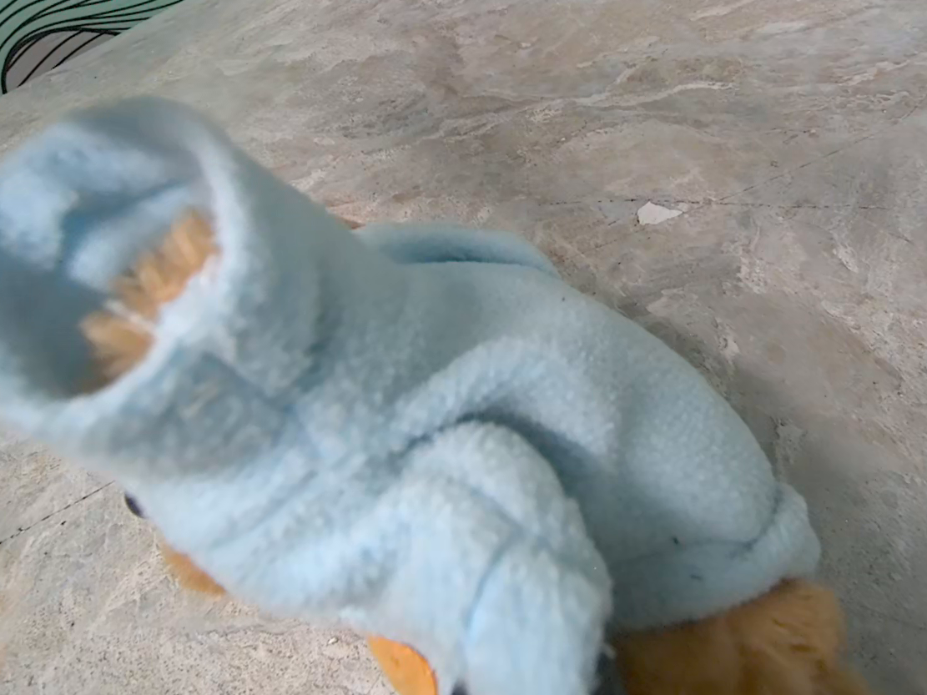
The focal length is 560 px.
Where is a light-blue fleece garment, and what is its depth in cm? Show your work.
Location: (425, 451)
Endpoints: (17, 150), (659, 625)
Size in pixels = √((659 - 17)² + (625 - 150)²) = 799 px
True size ≈ 10.5 cm
Distance from the camera = focal length × true size / size in pixels = 560 × 10.5 / 799 = 7.4 cm
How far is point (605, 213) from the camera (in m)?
0.284
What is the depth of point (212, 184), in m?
0.063
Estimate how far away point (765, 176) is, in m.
0.283
